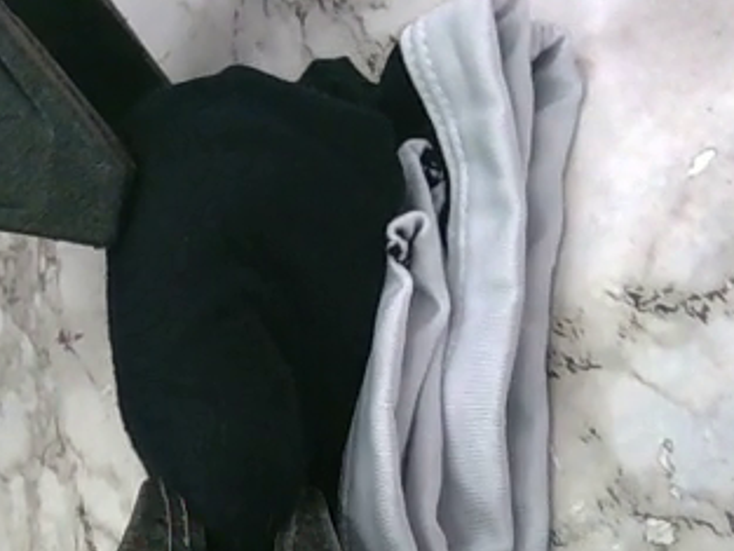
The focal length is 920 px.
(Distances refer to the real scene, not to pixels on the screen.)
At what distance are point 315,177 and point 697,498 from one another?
0.071m

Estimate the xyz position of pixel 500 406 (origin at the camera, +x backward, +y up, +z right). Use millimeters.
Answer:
(-135, -19, 19)

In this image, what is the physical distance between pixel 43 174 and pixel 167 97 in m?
0.023

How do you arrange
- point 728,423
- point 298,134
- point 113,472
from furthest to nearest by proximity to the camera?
point 113,472
point 298,134
point 728,423

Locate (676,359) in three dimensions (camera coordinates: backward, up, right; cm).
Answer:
(-13.2, -1.2, 4.3)

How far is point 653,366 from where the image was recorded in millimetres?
134

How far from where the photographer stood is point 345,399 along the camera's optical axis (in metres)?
0.137

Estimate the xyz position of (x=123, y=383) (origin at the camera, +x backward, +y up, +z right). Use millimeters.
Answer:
(-135, -16, -37)

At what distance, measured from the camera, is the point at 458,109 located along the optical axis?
6.10 inches

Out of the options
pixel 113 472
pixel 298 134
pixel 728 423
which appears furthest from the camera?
pixel 113 472

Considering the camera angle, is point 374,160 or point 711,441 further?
point 374,160

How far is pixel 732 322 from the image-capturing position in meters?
0.129

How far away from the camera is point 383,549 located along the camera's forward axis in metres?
0.122

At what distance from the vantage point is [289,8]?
0.786 ft

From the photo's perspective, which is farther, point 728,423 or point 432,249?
point 432,249

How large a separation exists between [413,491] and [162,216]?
55mm

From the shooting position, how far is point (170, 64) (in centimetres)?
27.6

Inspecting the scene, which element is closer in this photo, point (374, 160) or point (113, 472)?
point (374, 160)

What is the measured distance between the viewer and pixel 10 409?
269 millimetres

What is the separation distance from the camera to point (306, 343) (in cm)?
13.5

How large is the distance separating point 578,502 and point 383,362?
0.035m

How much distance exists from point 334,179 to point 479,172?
0.024 m

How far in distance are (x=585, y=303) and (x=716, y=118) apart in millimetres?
33
